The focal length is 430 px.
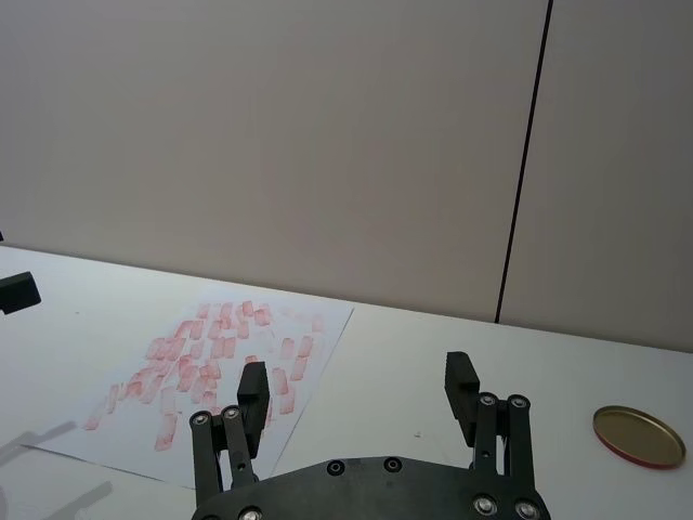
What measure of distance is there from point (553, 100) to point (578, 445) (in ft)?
1.072

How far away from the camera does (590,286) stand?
0.486 m

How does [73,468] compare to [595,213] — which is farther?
[595,213]

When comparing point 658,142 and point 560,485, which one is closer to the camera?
point 560,485

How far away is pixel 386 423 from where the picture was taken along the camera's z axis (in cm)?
37.8

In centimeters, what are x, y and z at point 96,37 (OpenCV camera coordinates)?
(-31.6, -28.4, 53.8)

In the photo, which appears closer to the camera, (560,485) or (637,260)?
(560,485)

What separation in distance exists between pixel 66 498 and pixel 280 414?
0.167 meters

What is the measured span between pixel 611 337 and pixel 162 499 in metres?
0.495

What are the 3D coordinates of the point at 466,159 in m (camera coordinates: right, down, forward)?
(0.135, -0.112, 0.474)

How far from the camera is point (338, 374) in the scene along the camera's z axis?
0.437 meters

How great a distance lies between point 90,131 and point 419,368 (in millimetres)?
548

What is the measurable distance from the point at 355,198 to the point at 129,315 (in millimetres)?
317

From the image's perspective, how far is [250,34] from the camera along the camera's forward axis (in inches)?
19.15

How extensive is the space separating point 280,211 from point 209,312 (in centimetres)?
15.9

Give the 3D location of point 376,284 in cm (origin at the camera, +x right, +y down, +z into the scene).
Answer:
(4.1, 3.2, 56.5)

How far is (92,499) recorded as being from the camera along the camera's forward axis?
0.303 m

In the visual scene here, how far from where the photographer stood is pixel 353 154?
507 mm

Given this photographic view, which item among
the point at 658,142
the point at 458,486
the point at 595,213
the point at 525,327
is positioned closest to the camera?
the point at 458,486

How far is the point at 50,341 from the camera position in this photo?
0.476 metres

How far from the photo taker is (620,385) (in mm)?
424

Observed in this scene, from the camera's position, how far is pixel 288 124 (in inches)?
20.27

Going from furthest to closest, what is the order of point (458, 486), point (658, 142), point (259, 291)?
point (259, 291) > point (658, 142) > point (458, 486)
